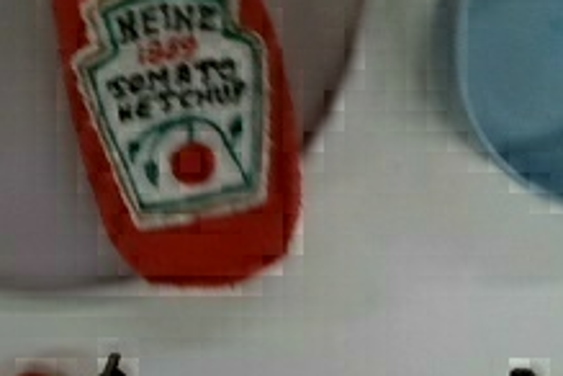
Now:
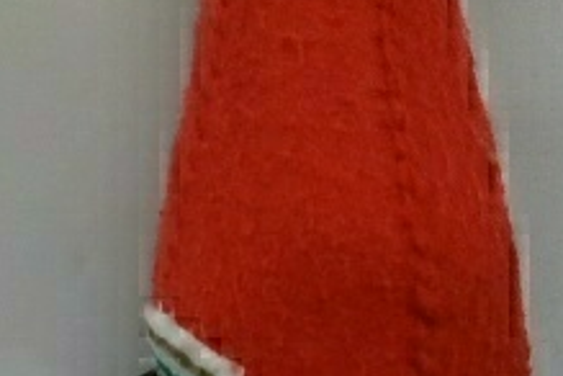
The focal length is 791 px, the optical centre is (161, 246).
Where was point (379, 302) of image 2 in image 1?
out of view
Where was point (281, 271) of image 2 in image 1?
out of view
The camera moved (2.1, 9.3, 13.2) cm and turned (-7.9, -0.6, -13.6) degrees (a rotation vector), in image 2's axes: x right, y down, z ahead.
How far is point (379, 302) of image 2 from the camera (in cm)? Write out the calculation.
In image 1: out of view, so can't triangulate
Depth by eye ~ 14.1 cm
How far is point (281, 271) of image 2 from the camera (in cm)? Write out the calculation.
In image 1: out of view, so can't triangulate
Depth by eye ~ 14.2 cm
